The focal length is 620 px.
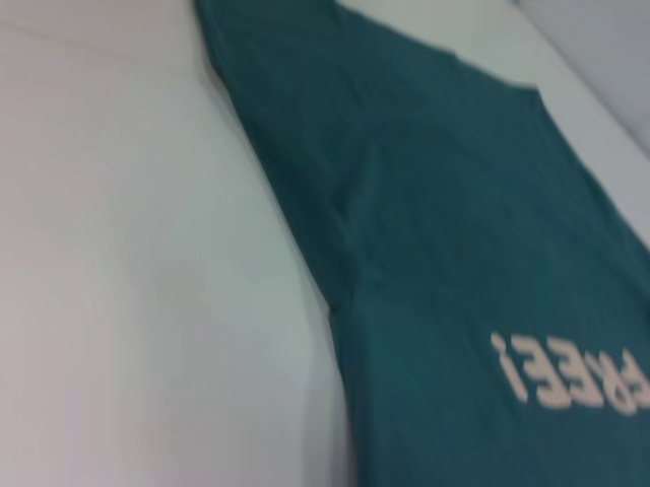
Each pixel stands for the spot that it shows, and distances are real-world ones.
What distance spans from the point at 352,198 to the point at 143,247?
0.170 meters

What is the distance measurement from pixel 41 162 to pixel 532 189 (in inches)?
18.60

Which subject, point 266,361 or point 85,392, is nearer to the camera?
point 85,392

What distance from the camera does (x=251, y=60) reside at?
496 mm

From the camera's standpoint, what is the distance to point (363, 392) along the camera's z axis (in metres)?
0.315

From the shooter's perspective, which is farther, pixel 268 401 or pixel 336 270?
pixel 336 270

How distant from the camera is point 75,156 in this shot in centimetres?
33.5

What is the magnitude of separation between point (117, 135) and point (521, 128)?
52.4cm

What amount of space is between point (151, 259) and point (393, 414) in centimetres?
14.6

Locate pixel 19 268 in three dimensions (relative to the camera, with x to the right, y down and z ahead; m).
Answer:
(-0.130, 0.009, 0.273)

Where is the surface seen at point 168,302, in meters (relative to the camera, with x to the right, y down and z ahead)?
(-0.073, 0.027, 0.300)

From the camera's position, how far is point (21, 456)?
0.732 ft

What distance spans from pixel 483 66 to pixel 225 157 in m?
0.552

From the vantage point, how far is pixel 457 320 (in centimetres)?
40.6

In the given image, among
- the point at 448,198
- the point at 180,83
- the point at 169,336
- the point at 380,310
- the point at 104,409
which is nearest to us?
the point at 104,409

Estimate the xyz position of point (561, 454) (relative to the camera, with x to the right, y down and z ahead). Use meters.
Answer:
(0.143, 0.122, 0.370)

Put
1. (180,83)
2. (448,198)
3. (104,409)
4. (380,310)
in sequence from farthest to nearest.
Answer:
(448,198) → (180,83) → (380,310) → (104,409)

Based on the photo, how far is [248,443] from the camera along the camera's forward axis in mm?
272

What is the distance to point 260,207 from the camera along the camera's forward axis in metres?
0.387

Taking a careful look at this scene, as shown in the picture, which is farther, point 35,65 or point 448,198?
point 448,198

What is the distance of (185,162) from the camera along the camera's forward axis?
14.88 inches

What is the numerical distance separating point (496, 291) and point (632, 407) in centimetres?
12.5

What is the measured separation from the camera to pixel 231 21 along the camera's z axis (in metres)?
0.527
